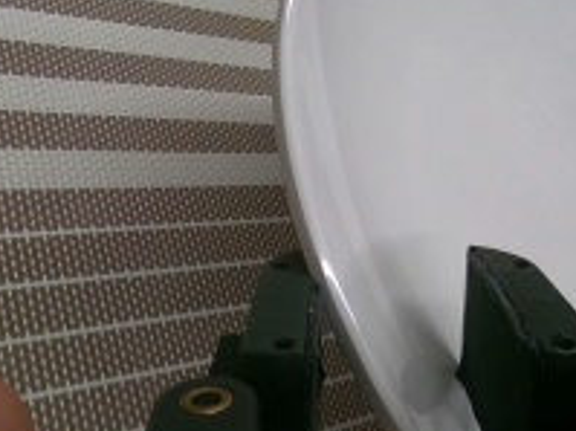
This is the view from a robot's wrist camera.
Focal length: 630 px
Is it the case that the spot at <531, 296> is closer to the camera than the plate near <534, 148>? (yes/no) yes
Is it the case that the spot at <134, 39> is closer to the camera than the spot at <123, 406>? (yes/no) no
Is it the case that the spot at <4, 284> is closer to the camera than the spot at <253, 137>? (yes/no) yes
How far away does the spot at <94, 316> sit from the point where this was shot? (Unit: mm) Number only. 152
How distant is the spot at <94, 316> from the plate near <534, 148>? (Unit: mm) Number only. 125
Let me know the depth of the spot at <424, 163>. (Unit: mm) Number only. 142
